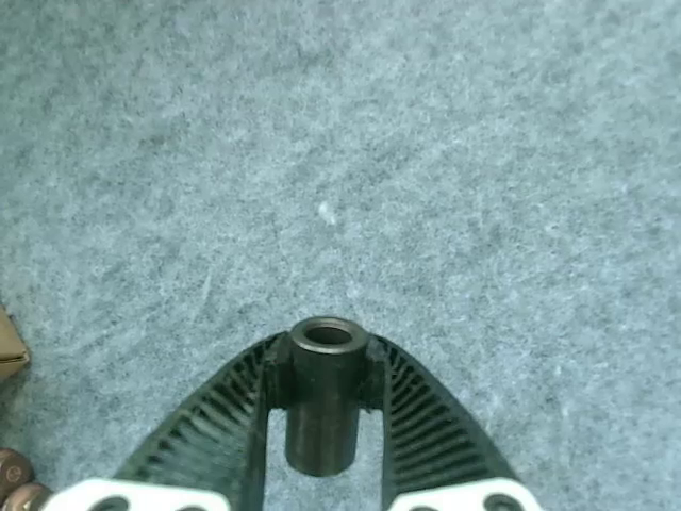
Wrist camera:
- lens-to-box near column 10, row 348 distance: 18.9 cm.
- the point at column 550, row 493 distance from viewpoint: 15.2 cm.
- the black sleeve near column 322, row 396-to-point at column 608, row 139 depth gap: 4.9 cm.
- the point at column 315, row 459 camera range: 11.6 cm.
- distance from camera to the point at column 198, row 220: 18.7 cm.
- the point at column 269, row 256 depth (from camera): 17.9 cm.
